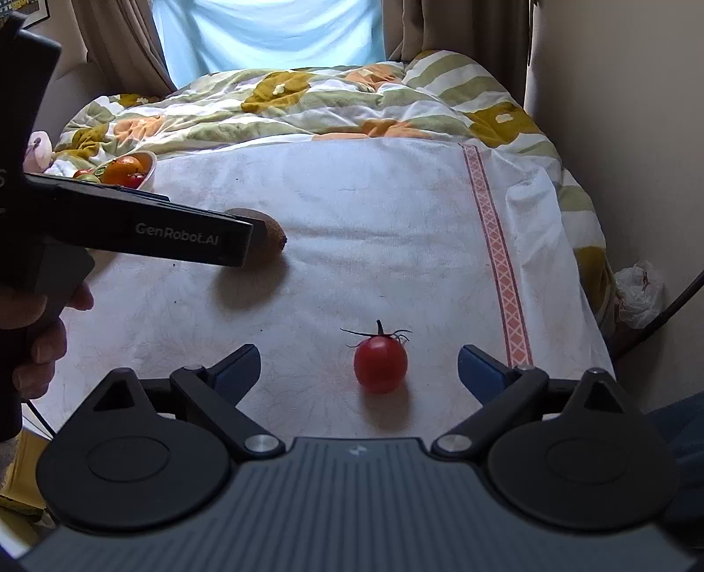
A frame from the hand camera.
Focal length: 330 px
Question: Does the red tomato near (379,356) fall short of being as far from the camera as the orange near (118,171)?
Answer: yes

Question: If someone pokes the right side of the red tomato near (379,356) from the camera's perspective, does it slide farther or closer with respect to the brown kiwi?
Answer: closer

Question: Which has fewer pixel columns between it and the image's right edge: the brown kiwi or the red tomato near (379,356)?
Answer: the red tomato

Question: Reading the image from its top edge downward, does the brown kiwi come after the red tomato near (379,356)?
Answer: no

Question: Which of the brown kiwi or the red tomato near (379,356) survives longer if the picture is cropped upward from its bottom?
Answer: the brown kiwi

